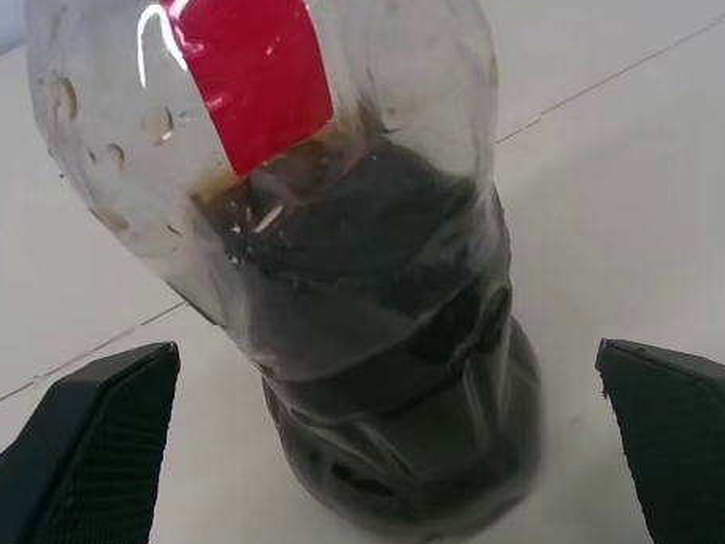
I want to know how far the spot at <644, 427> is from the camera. approximately 4 inches
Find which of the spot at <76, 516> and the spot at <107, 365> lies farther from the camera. the spot at <107, 365>
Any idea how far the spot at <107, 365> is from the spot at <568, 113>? approximately 7 inches
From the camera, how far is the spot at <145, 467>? approximately 3 inches
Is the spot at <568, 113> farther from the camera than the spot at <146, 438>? yes
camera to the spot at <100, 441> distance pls approximately 3 inches
